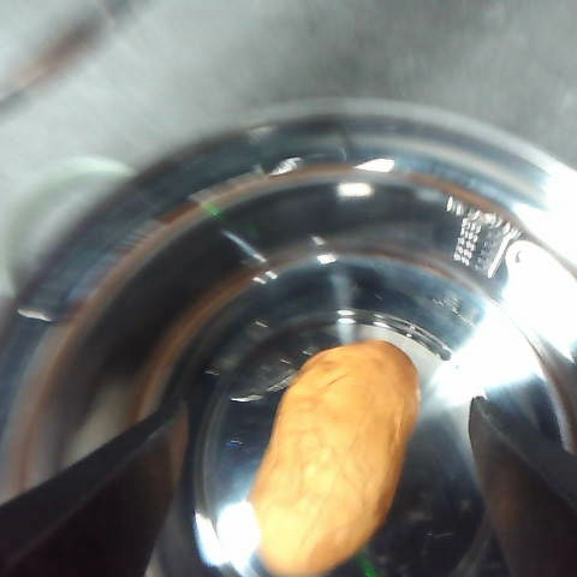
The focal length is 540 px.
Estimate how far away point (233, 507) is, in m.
0.249
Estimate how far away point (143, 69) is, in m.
0.382
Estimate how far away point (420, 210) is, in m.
0.211
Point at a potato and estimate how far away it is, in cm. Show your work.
Position in the image: (329, 471)
Endpoints: (271, 438), (398, 479)
Span in pixels = √((398 - 271)² + (479 - 438)²) = 133 px
Physical span ≈ 4.7 cm
Distance = focal length · physical span / span in pixels = 540 · 4.7 / 133 = 19.1 cm
